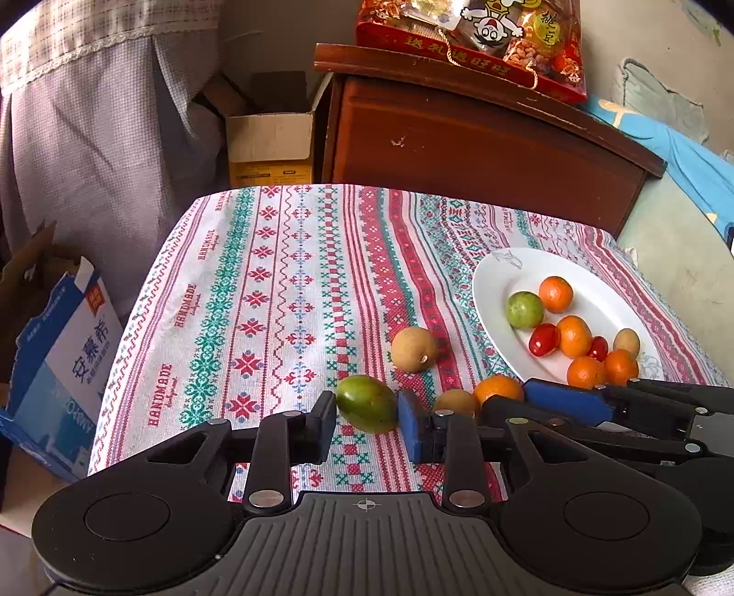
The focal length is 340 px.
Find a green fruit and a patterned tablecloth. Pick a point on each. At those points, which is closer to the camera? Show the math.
Green fruit: pixel (367, 404), depth ≈ 14.9 cm
Patterned tablecloth: pixel (275, 298), depth ≈ 23.8 cm
Depths: 14.9 < 23.8
Closer to the camera: green fruit
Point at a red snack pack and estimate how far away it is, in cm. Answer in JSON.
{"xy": [477, 41], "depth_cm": 38.6}
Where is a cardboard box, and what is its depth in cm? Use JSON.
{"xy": [271, 142], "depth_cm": 42.6}
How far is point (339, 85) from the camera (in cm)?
28.9
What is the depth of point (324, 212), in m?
0.319
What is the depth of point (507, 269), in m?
0.294
